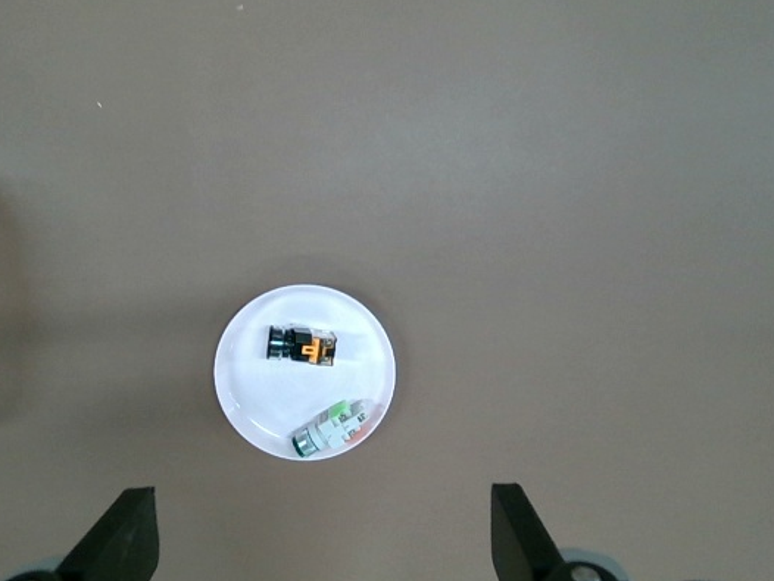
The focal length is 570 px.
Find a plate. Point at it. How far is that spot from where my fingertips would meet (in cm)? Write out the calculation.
Where the fingertips would meet: pixel (323, 496), depth ≈ 16.4 cm
Plate: pixel (271, 397), depth ≈ 59.8 cm
Forward = object depth - fingertip depth = 59.8 - 16.4 = 43.4 cm
Right of the fingertips ≈ -8.3 cm
Down from the fingertips ≈ 5.4 cm
Total distance = sqrt(forward^2 + right^2 + down^2) = sqrt(43.4^2 + (-8.3)^2 + 5.4^2) = 44.5 cm
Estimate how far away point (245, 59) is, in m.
0.556
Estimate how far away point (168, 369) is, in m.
0.594
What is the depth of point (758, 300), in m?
0.606
